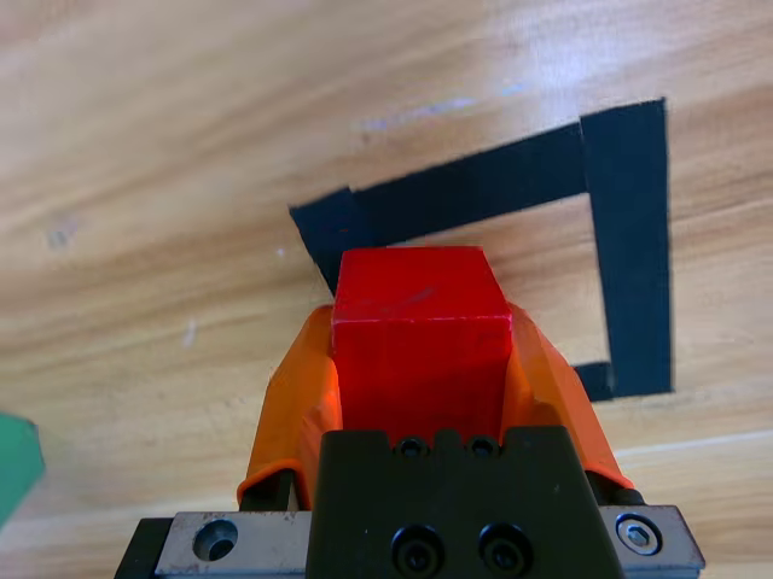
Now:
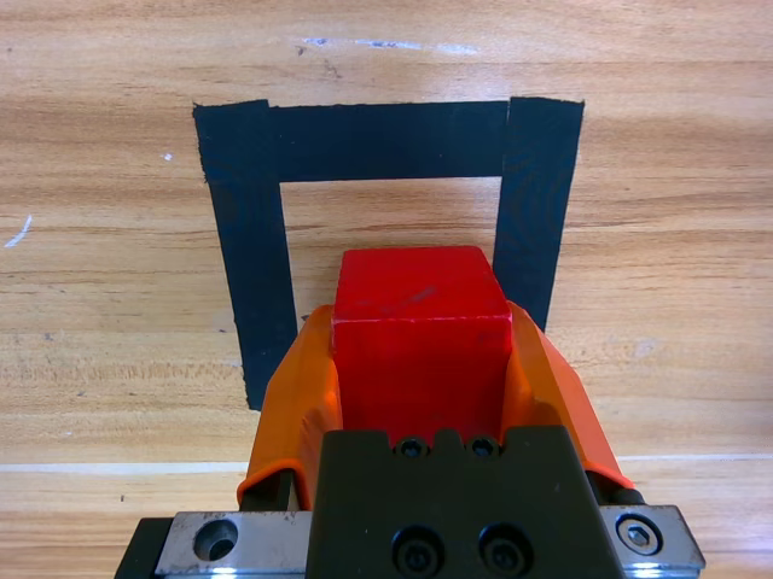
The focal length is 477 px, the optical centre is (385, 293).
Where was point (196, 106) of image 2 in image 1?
[291, 208]
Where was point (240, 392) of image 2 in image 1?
hidden
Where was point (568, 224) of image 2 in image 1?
[675, 218]
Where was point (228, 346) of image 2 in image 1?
hidden
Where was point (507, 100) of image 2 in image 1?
[577, 121]
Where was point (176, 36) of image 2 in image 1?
[261, 158]
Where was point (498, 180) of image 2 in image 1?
[585, 196]
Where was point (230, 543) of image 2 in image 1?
on the gripper
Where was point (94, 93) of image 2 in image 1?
[212, 219]
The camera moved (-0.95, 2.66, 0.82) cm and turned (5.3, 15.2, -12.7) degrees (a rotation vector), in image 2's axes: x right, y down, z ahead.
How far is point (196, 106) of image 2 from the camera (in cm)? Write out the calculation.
In image 1: (291, 208)
Lens distortion: small
Corrected for the turn = (291, 208) rotated by (-5.3, -15.2, 12.7) degrees = (171, 213)
Shift in y = 213 - 106 = 107 px
Pixels from centre = 213 - 293 = -80 px
Depth = (focal length · move down - pixels from centre · move ahead) / shift = (477 · 2.66 - (-80) · 0.82) / 107 = (1268.82 - (-65.6)) / 107 = 1334.42 / 107 = 12.5 cm
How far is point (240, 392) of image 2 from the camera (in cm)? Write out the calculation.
In image 1: hidden, so can't triangulate
Depth by eye ≈ 16.8 cm
